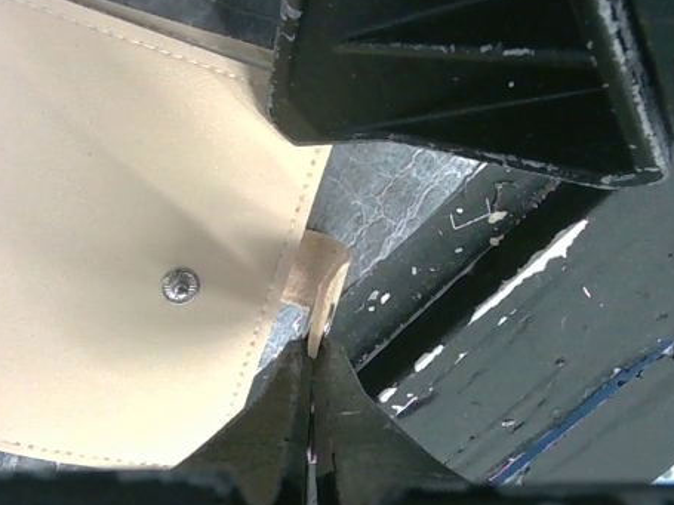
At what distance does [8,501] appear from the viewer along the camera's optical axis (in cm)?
3.2

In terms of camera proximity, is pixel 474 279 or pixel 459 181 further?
pixel 474 279

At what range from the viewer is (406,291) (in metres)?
0.197

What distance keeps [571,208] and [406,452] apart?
13.0 centimetres

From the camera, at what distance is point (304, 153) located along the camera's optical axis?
146 mm

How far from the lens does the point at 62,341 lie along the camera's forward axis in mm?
146

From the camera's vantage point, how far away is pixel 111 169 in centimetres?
13.6

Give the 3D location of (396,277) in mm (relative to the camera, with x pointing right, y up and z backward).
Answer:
(17, -8, -192)

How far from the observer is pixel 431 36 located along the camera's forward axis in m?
0.097

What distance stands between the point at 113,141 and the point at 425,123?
0.065 m

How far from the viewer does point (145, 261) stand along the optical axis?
0.474 feet

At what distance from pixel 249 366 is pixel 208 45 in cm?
7.6

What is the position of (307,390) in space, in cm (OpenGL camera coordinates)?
(-0.5, -2.4, -11.2)

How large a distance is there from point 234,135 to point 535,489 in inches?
4.68

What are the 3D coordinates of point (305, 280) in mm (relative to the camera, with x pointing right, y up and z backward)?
(-8, -7, -157)

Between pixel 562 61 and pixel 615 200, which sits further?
pixel 615 200

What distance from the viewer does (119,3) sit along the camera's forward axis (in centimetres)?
14.0

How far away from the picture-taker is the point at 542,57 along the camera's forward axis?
0.085m

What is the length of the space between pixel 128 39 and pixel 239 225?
1.79 inches

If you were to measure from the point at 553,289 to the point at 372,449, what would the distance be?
129 mm

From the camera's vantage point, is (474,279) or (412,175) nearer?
(412,175)

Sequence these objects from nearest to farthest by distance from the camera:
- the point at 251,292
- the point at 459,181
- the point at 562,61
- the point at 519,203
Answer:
the point at 562,61 → the point at 251,292 → the point at 459,181 → the point at 519,203

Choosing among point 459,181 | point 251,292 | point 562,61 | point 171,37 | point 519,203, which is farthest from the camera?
point 519,203
